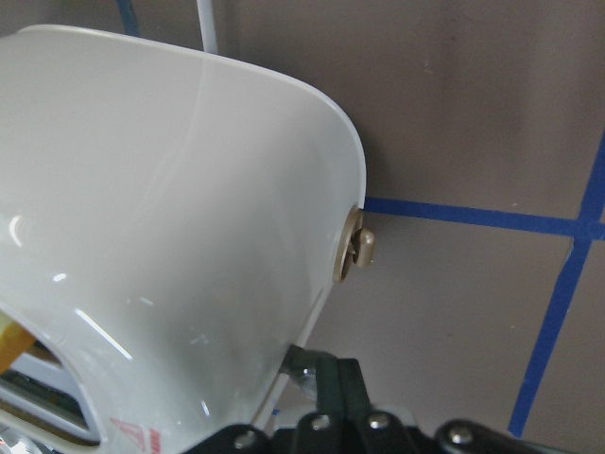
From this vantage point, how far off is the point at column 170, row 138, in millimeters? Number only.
150
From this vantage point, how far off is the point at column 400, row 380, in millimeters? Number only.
336
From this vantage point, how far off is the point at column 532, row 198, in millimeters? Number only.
221
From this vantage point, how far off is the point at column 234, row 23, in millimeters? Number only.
224
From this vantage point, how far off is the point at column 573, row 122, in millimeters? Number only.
195
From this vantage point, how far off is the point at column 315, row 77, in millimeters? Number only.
225
